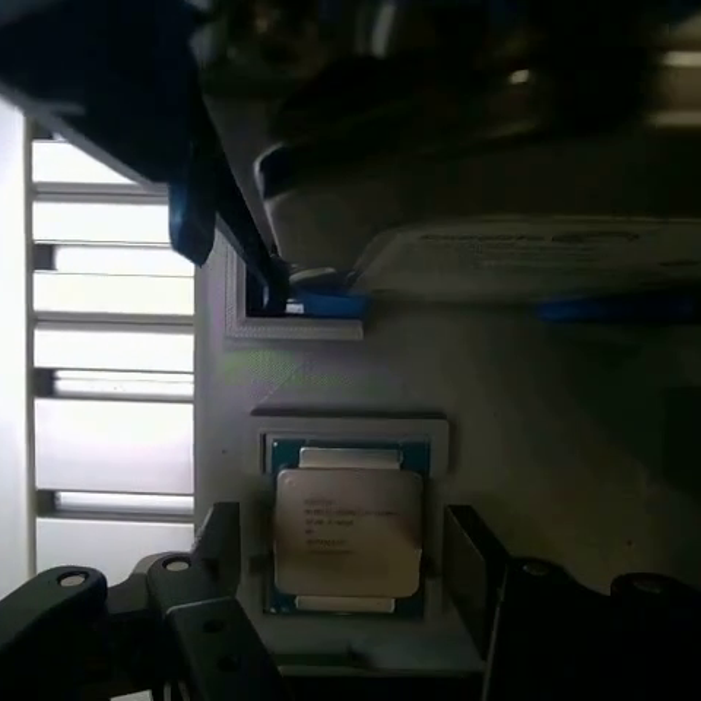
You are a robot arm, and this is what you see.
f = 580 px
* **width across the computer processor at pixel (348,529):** 1.7 inches
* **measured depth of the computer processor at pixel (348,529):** 6.5 inches
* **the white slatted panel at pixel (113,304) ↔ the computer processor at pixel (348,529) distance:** 3.9 inches
